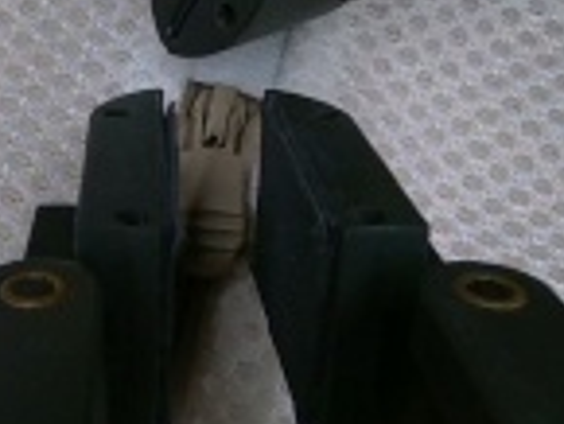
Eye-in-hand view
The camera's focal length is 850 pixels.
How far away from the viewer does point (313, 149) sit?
I'd estimate 8.2 cm.
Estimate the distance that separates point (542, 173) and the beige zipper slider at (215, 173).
Straight line: 5.2 cm.
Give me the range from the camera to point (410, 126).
Looks like 12.3 cm.
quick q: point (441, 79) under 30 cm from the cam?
Yes.
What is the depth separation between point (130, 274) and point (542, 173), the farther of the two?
5.8 cm, approximately.
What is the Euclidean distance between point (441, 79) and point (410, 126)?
Straight line: 0.9 cm.
